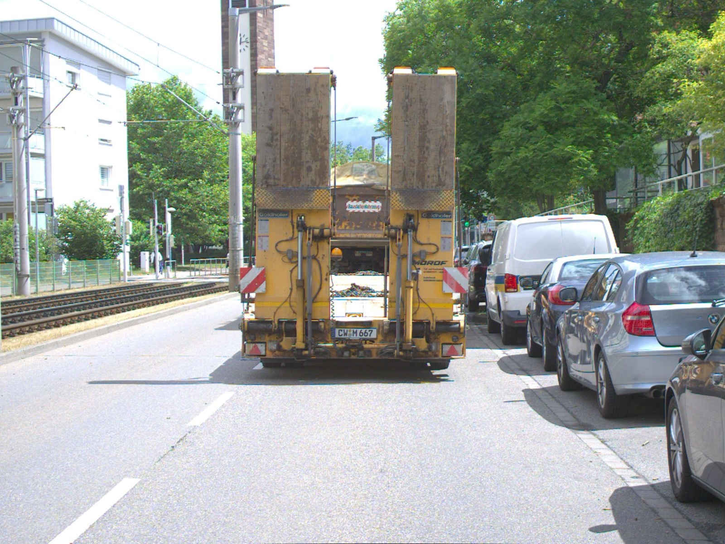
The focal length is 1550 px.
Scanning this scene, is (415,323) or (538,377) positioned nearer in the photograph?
(415,323)

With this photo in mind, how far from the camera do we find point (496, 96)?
95.3 feet

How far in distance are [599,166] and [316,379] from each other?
1071 cm

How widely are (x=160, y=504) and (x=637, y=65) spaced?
74.1 ft

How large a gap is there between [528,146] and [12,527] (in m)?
20.3

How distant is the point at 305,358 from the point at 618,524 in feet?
29.3

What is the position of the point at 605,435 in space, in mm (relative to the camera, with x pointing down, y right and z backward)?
(1347, 2009, -12846)

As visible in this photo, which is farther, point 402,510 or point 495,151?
point 495,151

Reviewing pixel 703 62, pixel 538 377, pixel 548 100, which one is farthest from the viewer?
pixel 548 100

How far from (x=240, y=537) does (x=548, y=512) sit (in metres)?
1.90

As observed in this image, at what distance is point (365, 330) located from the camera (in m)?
17.2

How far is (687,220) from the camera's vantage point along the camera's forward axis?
22.5m

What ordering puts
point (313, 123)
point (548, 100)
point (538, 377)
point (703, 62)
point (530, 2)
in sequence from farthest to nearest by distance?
point (530, 2), point (548, 100), point (703, 62), point (538, 377), point (313, 123)

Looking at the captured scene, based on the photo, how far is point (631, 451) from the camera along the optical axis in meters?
11.6

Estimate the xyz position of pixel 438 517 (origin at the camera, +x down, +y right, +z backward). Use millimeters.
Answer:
(1404, 436, -8927)

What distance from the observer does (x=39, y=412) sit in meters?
14.3

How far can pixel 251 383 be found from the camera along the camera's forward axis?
56.7ft

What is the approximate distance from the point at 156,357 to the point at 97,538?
12802mm

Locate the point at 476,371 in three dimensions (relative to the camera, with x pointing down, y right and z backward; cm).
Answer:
(121, 139, -1892)

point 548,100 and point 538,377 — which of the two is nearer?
point 538,377

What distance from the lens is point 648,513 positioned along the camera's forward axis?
9016 millimetres

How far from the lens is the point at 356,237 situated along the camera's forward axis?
2806 centimetres

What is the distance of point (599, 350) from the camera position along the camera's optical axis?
14586 millimetres
